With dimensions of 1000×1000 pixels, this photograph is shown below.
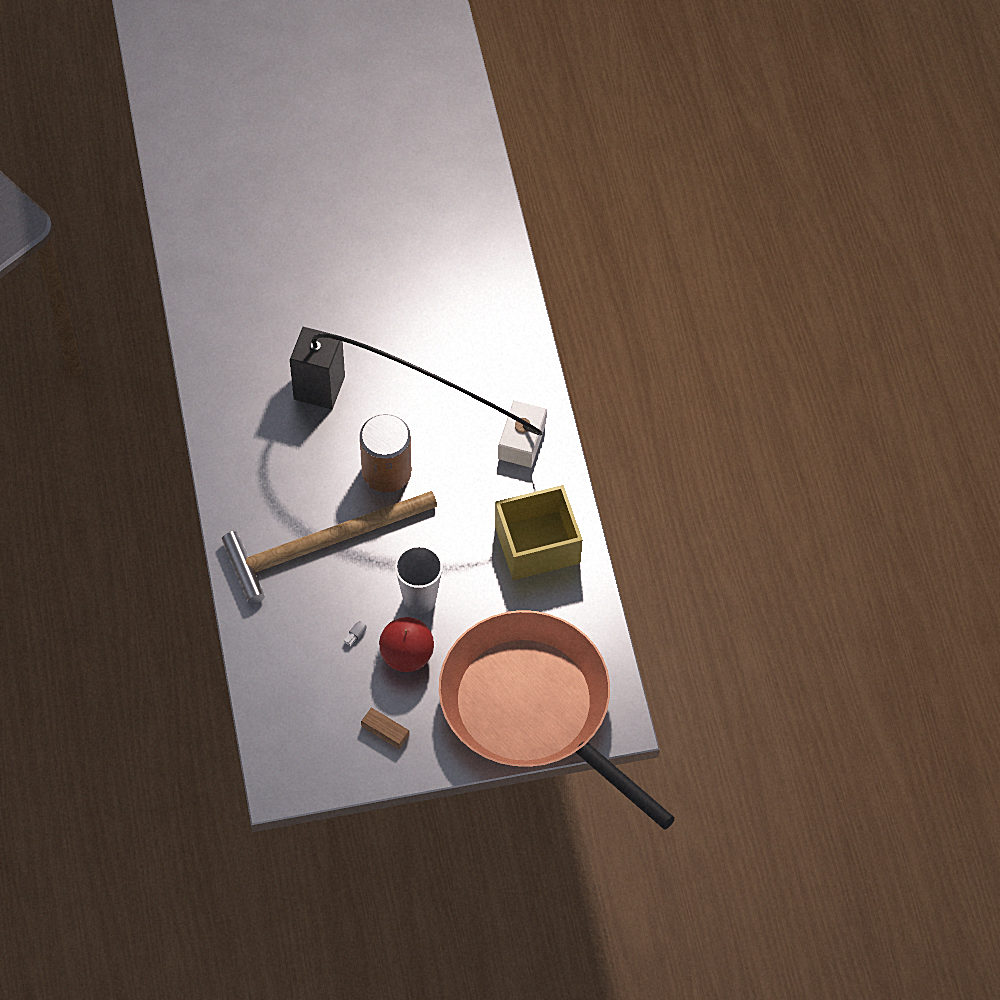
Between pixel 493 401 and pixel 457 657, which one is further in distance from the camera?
pixel 493 401

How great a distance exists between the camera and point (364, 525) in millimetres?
3686

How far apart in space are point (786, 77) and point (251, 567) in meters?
1.958

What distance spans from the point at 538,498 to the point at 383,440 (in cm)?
23.9

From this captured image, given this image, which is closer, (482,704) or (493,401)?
(482,704)

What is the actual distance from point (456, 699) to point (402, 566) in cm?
20.3

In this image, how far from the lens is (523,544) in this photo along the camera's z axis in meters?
3.697

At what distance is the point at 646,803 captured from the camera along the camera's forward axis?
3.434 m

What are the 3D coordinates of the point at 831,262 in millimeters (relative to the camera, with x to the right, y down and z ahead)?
(637, -456, 4873)

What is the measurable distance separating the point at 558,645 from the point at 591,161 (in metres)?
1.626

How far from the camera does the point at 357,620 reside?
363.7cm

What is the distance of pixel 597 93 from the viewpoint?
5.063m

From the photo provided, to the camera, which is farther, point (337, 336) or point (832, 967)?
point (832, 967)

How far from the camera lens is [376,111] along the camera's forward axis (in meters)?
4.080

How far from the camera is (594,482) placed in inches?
182.25

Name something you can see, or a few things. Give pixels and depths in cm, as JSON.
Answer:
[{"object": "hammer", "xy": [314, 542], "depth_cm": 367.0}, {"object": "plug", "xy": [355, 633], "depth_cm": 361.3}]

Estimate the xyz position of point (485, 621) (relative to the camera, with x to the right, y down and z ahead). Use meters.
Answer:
(-0.021, 0.172, 3.590)

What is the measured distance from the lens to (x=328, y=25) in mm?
4164
